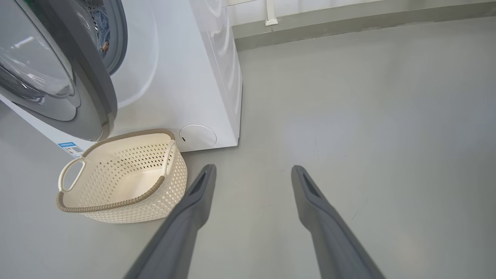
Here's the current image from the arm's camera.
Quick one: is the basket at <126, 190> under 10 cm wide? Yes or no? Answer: no
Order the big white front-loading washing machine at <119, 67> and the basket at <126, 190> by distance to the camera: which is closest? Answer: the big white front-loading washing machine
